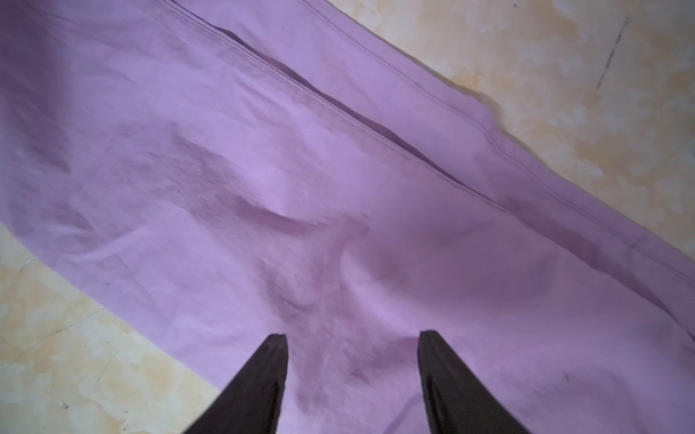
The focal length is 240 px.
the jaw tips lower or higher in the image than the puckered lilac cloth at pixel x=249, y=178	Lower.
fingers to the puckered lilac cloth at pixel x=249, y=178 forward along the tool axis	8.8 centimetres.
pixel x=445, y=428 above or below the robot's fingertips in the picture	Below.
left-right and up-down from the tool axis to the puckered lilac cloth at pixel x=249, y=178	Left: 6.5 centimetres and up: 3.7 centimetres.
